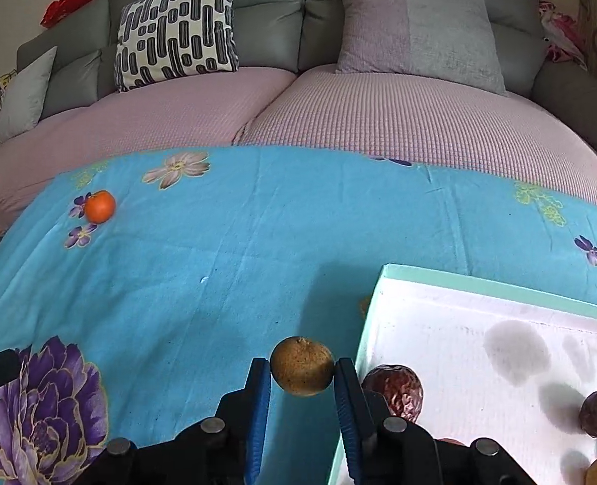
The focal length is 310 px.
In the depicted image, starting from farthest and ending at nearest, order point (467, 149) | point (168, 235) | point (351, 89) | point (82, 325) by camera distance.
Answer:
point (351, 89)
point (467, 149)
point (168, 235)
point (82, 325)

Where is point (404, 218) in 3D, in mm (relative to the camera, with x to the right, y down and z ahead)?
(97, -24, 273)

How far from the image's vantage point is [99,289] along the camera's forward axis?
236mm

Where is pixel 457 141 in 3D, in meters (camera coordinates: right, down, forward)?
(0.227, -0.154, 0.390)

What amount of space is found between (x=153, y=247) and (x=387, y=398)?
23.6cm

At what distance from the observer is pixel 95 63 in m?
0.90

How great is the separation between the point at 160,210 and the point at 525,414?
36.6 centimetres

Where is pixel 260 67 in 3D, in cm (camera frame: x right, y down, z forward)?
(-11.1, -52.4, 80.9)

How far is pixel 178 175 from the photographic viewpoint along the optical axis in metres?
0.35

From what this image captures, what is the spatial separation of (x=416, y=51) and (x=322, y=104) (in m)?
0.32

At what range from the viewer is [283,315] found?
0.21 metres

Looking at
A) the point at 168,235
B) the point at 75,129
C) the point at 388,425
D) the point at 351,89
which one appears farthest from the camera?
the point at 75,129

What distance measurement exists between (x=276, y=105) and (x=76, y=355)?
1.630 ft

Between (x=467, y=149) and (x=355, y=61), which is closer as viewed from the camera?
(x=467, y=149)

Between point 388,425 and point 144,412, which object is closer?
point 388,425

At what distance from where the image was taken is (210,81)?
66.9cm

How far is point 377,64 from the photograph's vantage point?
1.995 ft

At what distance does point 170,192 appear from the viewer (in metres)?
0.32

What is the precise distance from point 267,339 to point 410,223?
16.4 centimetres

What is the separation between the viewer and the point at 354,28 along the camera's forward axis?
2.009 ft

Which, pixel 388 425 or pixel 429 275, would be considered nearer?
pixel 388 425

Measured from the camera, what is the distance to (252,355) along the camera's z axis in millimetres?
189

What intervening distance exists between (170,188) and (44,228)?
0.19 metres
